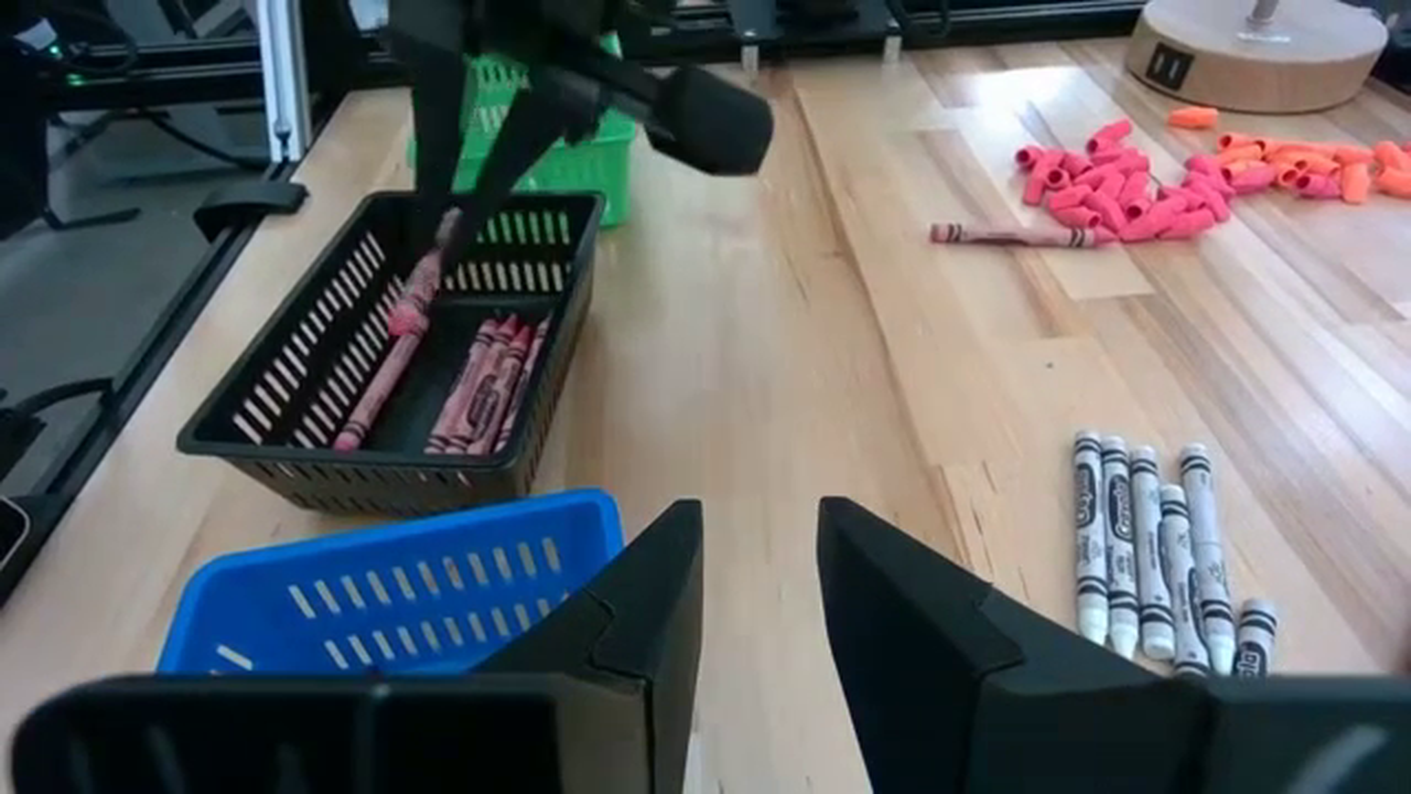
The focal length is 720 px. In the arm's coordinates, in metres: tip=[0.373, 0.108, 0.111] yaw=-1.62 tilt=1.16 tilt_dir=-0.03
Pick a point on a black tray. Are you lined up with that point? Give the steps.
Black tray: pixel (490, 281)
Where the gripper would land if lowered straight down: (763, 792)
Error right in the image ~ -0.117 m
Error up in the image ~ 0.220 m
Image right, in the arm's axes = (cos(yaw), sin(yaw)) = (cos(-1.62), sin(-1.62)) = (-0.049, -0.999)
Image up, in the arm's axes = (-sin(yaw), cos(yaw)) = (0.999, -0.049)
Move = error right * image right + error up * image up = -0.117 * (-0.049, -0.999) + 0.220 * (0.999, -0.049) = (0.226, 0.106) m
Target = tip + move = (0.373, 0.108) + (0.226, 0.106) = (0.599, 0.214) m
Length of the move = sqrt(0.226**2 + 0.106**2) = 0.250 m
Lined up (within 0.02 m)? 0.250 >= 0.02, so no
